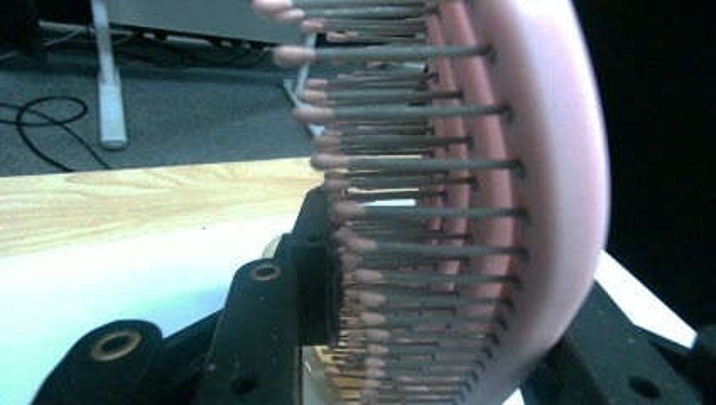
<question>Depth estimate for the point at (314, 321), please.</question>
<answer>8.0cm.</answer>
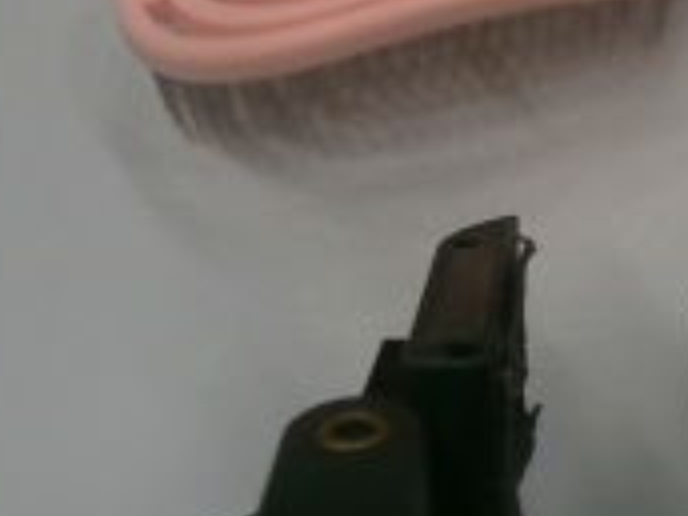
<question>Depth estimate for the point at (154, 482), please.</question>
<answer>14.4cm.</answer>
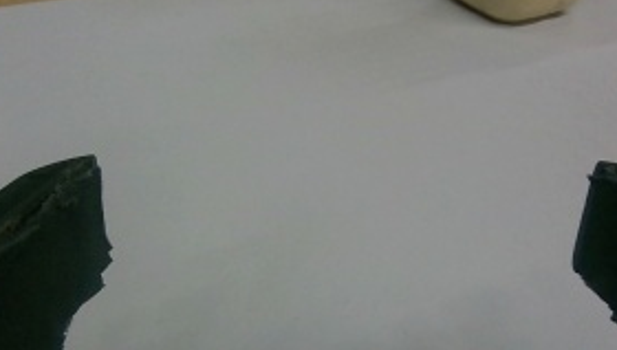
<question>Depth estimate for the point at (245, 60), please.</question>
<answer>30.6cm.</answer>
